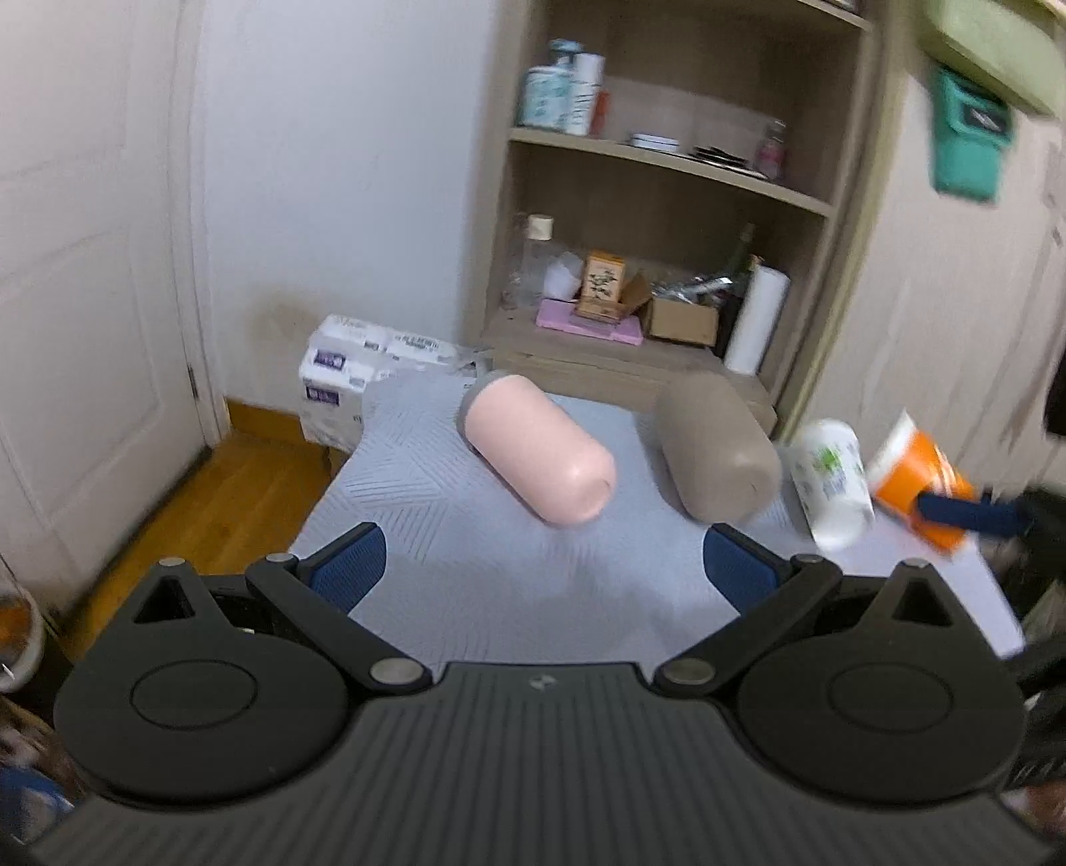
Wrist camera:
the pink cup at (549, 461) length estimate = 123 mm.
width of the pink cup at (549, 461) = 59 mm.
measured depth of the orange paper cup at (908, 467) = 338 mm.
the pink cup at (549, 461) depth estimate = 302 mm.
